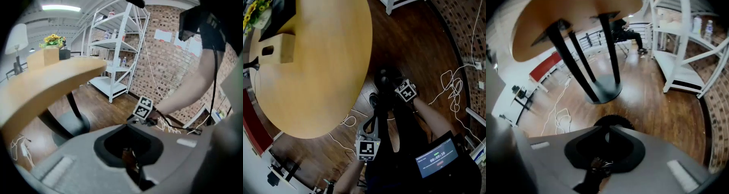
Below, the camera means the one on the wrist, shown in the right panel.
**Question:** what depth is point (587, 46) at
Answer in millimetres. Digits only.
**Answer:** 3713

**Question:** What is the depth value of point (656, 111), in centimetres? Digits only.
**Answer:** 42.9

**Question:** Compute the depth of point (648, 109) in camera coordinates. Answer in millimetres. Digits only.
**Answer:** 463

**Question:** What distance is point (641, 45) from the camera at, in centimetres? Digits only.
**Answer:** 114.0

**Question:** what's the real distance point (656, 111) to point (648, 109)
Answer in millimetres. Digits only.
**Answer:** 73

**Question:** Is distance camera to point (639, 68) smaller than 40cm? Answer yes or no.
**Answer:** No

